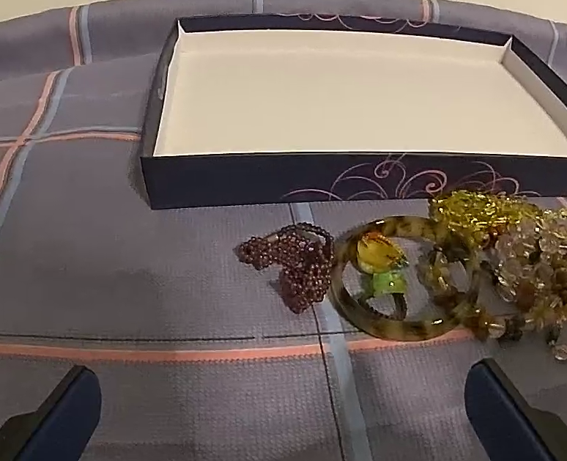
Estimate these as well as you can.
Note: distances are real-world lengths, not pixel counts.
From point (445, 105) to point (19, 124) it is 12.0 inches.
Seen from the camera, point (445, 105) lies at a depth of 11.9 inches.
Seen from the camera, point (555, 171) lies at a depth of 8.4 inches.
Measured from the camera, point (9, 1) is 13.5 inches away.
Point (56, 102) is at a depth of 11.5 inches.
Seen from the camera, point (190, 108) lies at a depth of 11.2 inches.
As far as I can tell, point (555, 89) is 12.1 inches from the camera.
